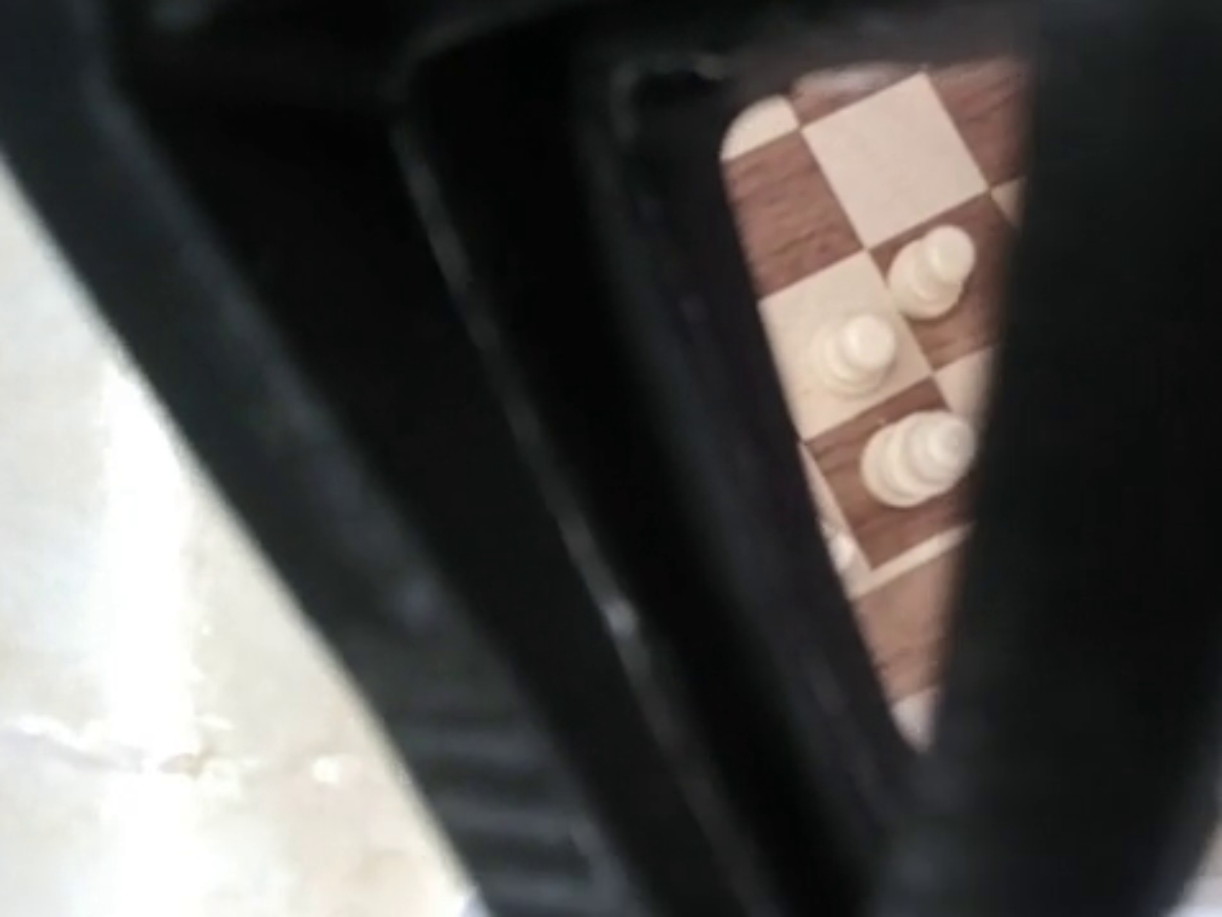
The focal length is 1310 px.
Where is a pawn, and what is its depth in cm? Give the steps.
Pixel: (928, 277)
Edges: (896, 298), (974, 249)
Apparent size = sqrt((974 - 896)^2 + (298 - 249)^2) = 92 px
Actual size: about 1.9 cm
Depth = focal length * actual size / apparent size = 1310 * 1.9 / 92 = 27.1 cm
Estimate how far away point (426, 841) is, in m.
0.262
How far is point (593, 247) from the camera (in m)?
0.068
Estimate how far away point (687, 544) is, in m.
0.066
